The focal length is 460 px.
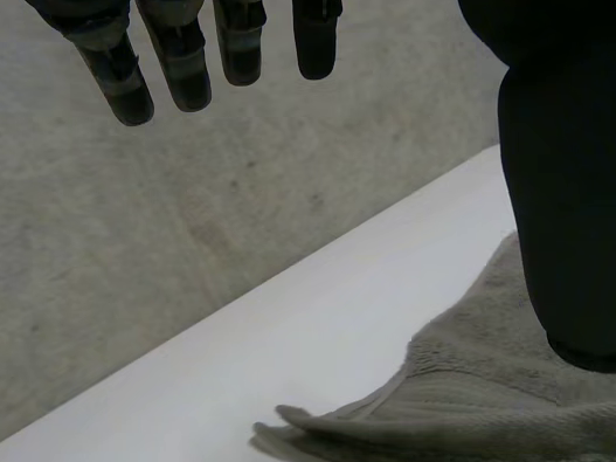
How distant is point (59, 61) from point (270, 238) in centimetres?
35.1

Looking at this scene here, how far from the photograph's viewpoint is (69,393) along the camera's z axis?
22.94 inches

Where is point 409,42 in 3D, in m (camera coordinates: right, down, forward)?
(0.183, -0.338, 0.828)

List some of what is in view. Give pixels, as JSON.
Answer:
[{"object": "folded towel", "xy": [507, 436]}]

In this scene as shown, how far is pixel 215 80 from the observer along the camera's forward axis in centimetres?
66.4

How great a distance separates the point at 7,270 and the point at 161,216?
18.7 cm

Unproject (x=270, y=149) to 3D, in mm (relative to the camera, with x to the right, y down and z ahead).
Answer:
(-56, -124, 708)

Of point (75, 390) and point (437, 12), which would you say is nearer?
point (75, 390)

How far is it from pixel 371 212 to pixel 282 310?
300 millimetres

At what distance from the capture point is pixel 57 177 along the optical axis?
1.892 feet

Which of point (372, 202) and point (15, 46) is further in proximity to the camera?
point (372, 202)

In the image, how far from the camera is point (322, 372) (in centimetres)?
40.3

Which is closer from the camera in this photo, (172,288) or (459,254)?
(459,254)

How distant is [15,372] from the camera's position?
0.56m

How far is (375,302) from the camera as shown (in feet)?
1.60

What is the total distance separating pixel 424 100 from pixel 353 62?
16.5 cm

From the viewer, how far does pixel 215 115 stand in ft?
2.19

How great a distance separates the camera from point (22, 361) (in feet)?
1.84
